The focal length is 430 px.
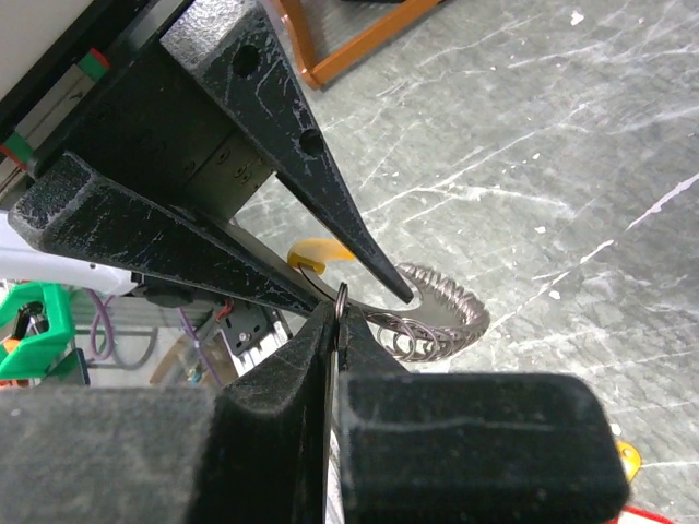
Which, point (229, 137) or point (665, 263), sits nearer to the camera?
point (229, 137)

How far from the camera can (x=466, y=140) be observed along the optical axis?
433 millimetres

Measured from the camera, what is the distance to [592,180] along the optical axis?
1.200 feet

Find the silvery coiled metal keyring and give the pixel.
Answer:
[439,312]

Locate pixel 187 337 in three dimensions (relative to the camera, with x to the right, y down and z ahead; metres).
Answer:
(-0.242, 0.112, 0.607)

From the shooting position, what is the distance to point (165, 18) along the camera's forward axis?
0.299 feet

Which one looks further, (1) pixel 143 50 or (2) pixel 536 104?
(2) pixel 536 104

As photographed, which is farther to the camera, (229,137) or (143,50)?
(229,137)

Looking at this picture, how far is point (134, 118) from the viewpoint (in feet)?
0.327

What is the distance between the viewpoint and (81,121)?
0.090 m

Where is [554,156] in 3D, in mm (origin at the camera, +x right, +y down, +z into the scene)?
(177, -92, 386)

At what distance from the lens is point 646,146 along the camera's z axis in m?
0.349

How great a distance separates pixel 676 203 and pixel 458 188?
180 mm

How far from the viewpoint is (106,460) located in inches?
1.19

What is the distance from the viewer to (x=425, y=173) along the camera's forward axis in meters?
0.451

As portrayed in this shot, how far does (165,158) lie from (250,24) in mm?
43

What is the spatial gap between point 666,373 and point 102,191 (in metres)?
0.377

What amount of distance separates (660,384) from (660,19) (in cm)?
30.2
